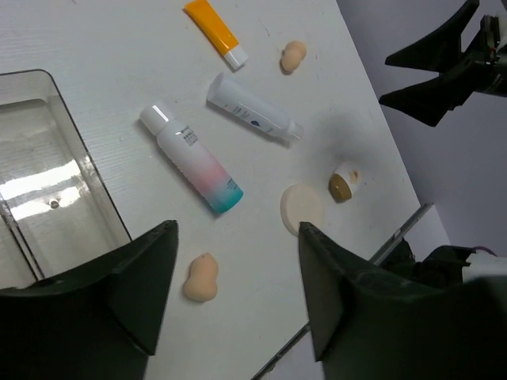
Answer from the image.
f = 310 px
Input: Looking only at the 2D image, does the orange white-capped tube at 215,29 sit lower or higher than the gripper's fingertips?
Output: Higher
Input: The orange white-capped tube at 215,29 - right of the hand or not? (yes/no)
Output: No
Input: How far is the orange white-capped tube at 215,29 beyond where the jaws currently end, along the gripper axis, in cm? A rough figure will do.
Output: Approx. 41 cm
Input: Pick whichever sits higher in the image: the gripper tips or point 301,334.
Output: The gripper tips
